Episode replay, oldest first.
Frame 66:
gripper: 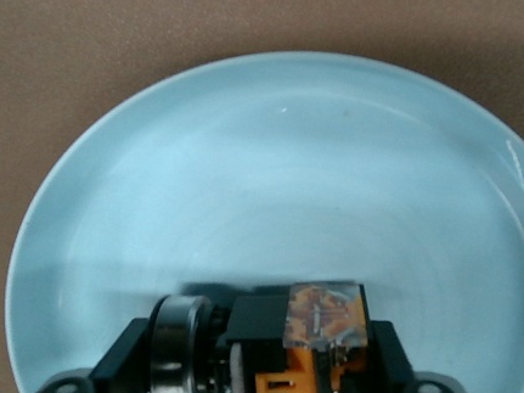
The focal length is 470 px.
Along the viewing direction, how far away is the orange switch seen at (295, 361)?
13.1 cm
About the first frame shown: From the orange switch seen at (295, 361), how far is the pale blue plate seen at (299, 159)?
5.9 cm
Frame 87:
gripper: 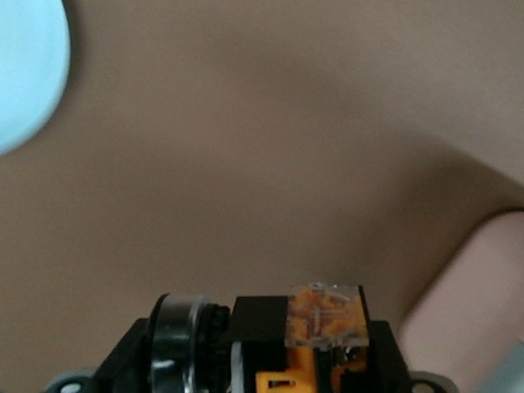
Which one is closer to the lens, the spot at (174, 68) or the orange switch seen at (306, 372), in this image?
the orange switch seen at (306, 372)
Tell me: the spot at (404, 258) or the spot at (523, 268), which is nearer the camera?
the spot at (523, 268)
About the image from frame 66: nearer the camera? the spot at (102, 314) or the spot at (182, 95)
the spot at (182, 95)
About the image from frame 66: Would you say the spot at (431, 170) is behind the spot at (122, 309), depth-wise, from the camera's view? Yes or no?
no
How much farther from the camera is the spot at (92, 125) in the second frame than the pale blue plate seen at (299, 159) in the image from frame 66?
20.9 cm
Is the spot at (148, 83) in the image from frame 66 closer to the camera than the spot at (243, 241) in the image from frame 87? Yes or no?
yes
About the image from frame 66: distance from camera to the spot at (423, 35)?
13.7 cm
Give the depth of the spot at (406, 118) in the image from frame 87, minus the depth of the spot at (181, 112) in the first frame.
24.0 cm
